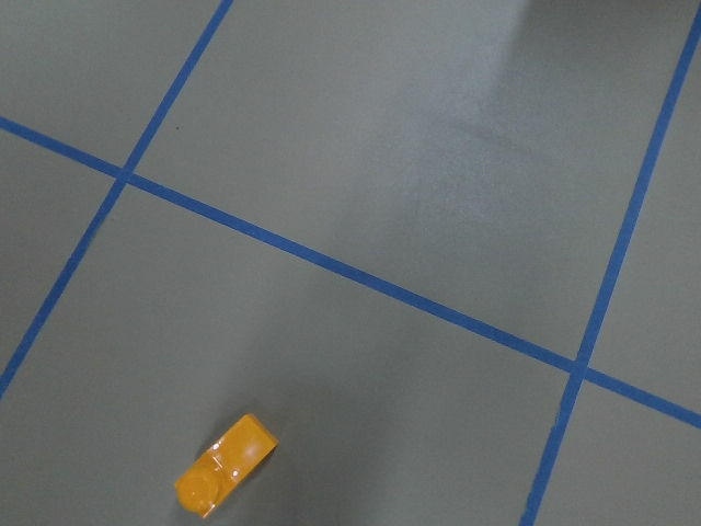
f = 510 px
depth of pixel <164, 416>
roughly 0.385 meters
Please report the distance between the lens and pixel <642, 439>.
roughly 0.376 meters
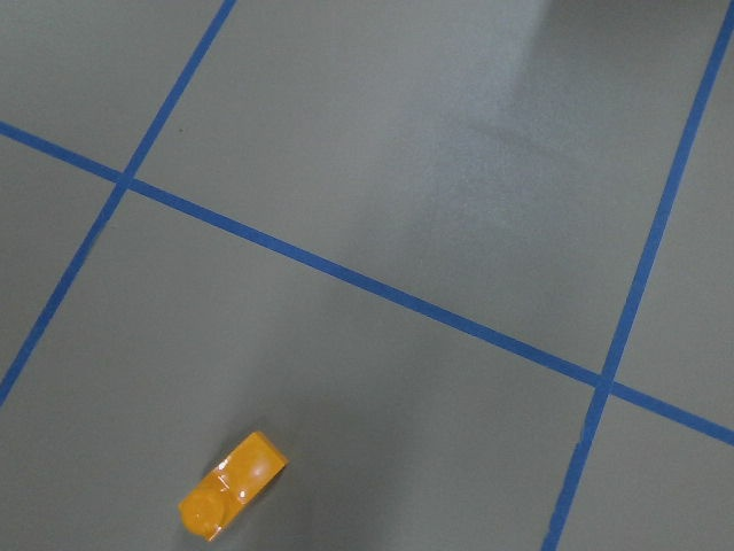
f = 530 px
depth of pixel <696, 56>
roughly 0.443 meters
Please report the distance between the lens and pixel <490, 520>.
roughly 0.366 meters
